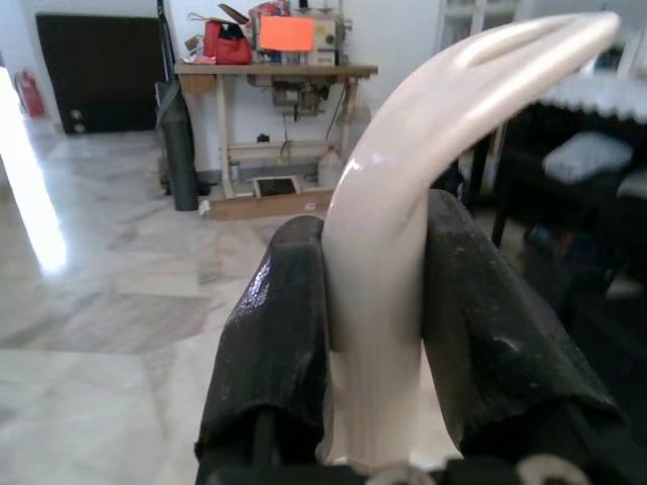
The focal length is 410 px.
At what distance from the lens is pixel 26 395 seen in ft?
3.386

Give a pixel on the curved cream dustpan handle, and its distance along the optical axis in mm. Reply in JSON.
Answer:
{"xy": [404, 202], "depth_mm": 69}

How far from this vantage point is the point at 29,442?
929mm

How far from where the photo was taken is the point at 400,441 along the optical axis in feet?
0.354

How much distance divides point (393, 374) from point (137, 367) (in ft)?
3.963

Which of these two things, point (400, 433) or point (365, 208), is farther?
point (400, 433)

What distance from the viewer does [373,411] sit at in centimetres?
8.9

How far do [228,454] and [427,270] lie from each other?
5.0 cm

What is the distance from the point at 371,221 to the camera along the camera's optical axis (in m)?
0.070

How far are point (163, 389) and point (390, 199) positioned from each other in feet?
3.762

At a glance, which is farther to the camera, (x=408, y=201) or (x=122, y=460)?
(x=122, y=460)

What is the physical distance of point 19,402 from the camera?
1.014 metres

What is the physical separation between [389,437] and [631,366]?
41.81 inches

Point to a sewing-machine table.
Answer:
(274, 71)

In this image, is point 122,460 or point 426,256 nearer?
point 426,256

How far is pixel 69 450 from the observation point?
2.994 feet

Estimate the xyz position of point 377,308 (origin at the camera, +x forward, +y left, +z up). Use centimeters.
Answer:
(7.8, -1.0, -1.3)

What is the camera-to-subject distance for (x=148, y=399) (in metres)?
1.030

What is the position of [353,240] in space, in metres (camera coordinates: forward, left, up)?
(0.073, -0.005, -0.001)
